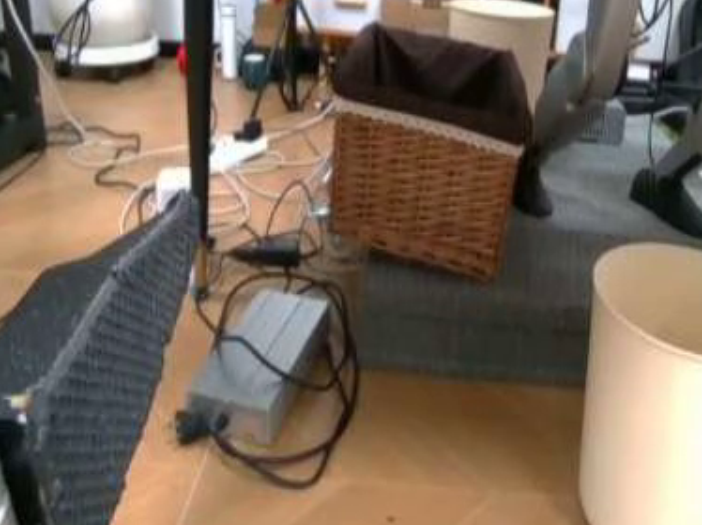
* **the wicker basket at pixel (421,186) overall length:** 285 mm
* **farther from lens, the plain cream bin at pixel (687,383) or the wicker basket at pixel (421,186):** the wicker basket
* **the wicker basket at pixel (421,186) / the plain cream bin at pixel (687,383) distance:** 483 mm
